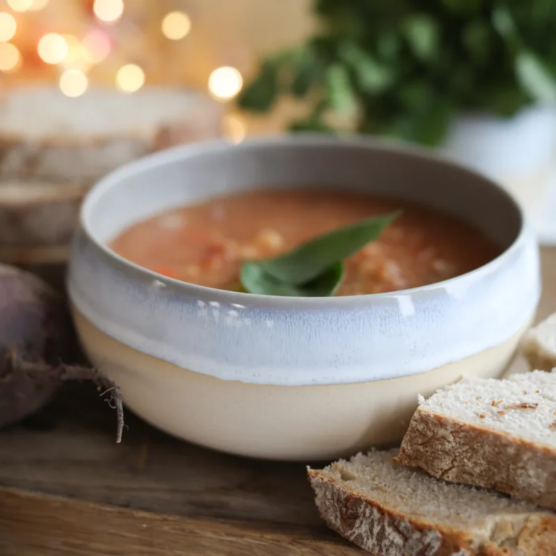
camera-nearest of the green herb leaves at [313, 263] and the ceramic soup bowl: The ceramic soup bowl
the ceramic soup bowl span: 151 mm
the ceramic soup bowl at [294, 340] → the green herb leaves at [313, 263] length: 67 mm
